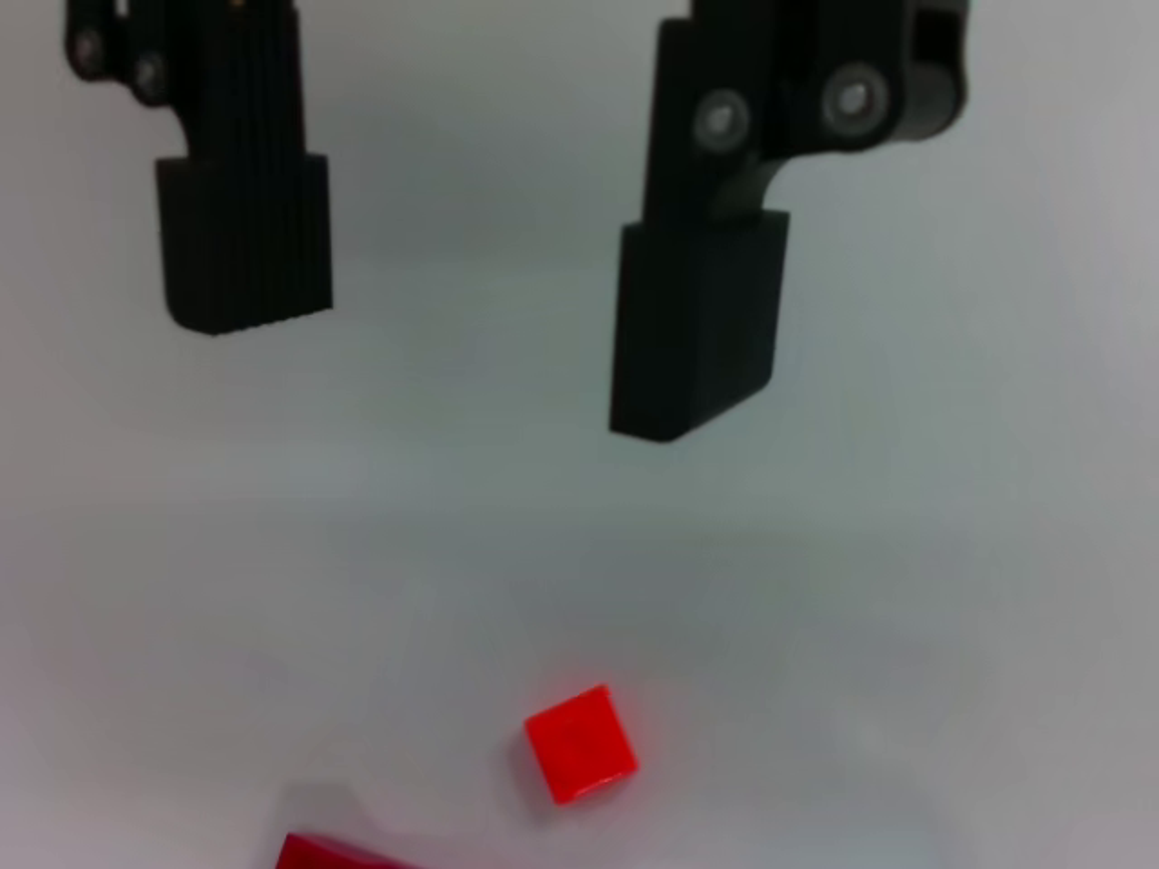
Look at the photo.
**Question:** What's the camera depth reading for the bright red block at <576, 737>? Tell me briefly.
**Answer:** That's 19.1 centimetres.

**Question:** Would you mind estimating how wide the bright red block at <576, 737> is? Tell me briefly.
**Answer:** Probably around 1.5 centimetres.

